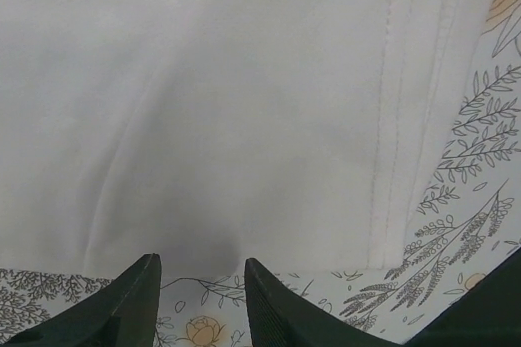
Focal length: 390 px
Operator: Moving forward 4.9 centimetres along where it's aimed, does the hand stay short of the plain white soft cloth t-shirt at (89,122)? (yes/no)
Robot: no
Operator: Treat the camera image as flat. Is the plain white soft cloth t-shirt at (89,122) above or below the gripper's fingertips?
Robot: above
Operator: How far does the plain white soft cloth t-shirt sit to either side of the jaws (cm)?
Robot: left 3.7 centimetres
